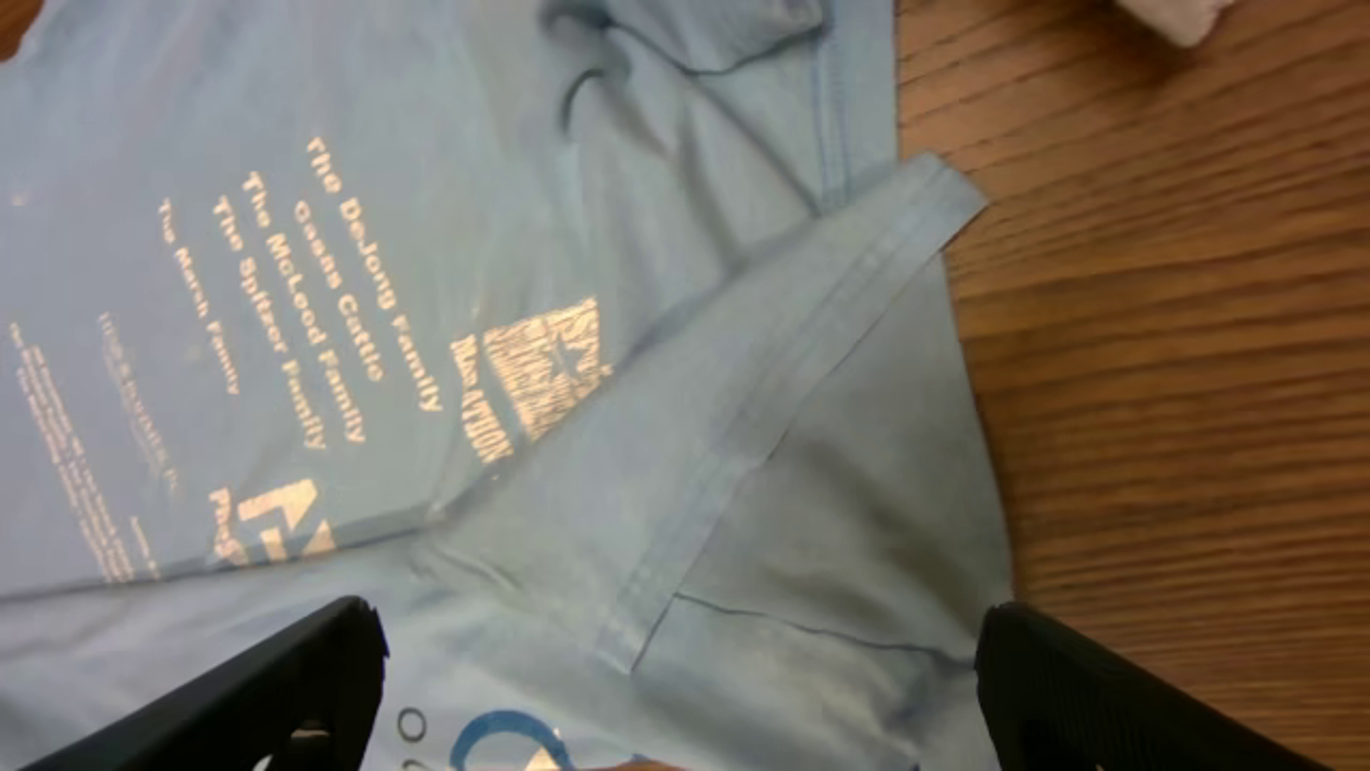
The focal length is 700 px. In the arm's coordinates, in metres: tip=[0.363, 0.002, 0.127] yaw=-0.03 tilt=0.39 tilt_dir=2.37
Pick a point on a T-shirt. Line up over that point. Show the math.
T-shirt: at (373, 213)
Spot straight below the gripper: (803, 422)
Gap right in the picture ≈ -0.164 m
Gap up in the picture ≈ 0.068 m
Picture right, in the arm's axes = (cos(yaw), sin(yaw)) = (cos(-0.03), sin(-0.03)) = (1.000, -0.030)
Picture up, in the arm's axes = (-sin(yaw), cos(yaw)) = (0.030, 1.000)
Move = gap right × picture right + gap up × picture up = -0.164 × (1.000, -0.030) + 0.068 × (0.030, 1.000) = (-0.162, 0.073) m
Target = tip + move = (0.363, 0.002) + (-0.162, 0.073) = (0.201, 0.075) m
Distance to move = √((-0.162)² + 0.073²) = 0.178 m
Lined up before the move (within 0.02 m)? 0.178 ≥ 0.02, so no
